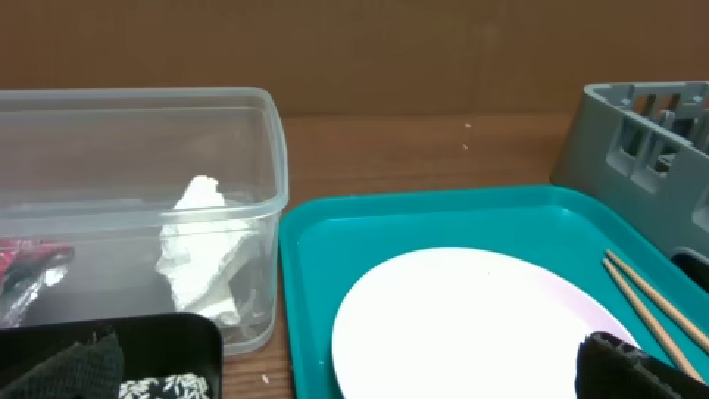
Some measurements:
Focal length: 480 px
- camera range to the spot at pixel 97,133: 38.0 cm
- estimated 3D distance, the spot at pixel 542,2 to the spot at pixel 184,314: 56.4 cm
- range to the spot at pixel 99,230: 23.2 cm
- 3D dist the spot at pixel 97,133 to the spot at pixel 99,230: 18.3 cm
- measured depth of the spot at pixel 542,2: 59.5 cm
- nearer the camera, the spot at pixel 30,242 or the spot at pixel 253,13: the spot at pixel 30,242
